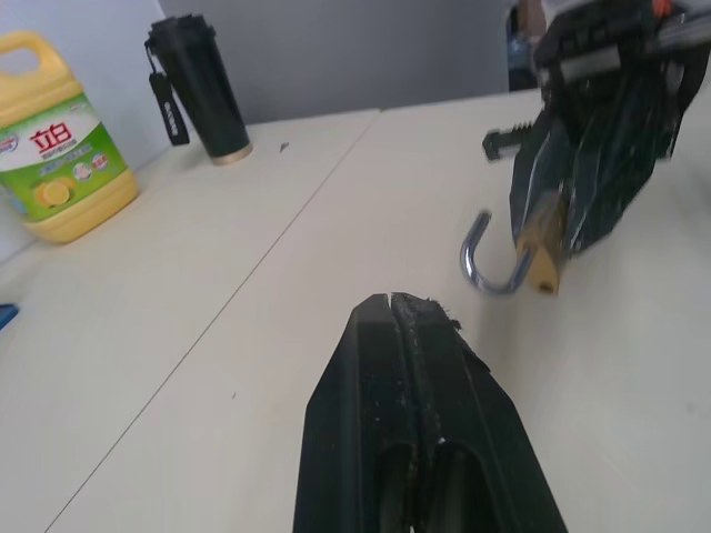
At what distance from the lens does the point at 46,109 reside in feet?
1.72

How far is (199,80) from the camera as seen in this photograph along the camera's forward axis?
1.915ft

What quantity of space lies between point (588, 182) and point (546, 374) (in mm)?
136

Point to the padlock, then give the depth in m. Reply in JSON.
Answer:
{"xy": [544, 253], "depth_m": 0.119}

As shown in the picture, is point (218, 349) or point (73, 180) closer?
point (218, 349)

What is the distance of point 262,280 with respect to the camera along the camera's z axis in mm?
381

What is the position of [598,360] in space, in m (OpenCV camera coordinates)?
(0.130, 0.047, 0.233)

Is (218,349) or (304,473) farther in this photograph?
(218,349)

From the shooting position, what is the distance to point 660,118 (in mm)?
148

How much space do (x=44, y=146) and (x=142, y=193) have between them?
0.14 meters

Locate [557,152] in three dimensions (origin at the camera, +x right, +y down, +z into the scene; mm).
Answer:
(66, -39, 142)

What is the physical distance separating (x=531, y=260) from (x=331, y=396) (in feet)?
0.27

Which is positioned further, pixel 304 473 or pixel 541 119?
pixel 541 119

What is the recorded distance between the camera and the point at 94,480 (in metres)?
0.26

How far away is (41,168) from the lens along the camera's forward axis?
53.0 cm

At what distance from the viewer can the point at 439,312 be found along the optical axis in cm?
8.2

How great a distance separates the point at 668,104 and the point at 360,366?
155mm

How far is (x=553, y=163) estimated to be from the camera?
0.459ft
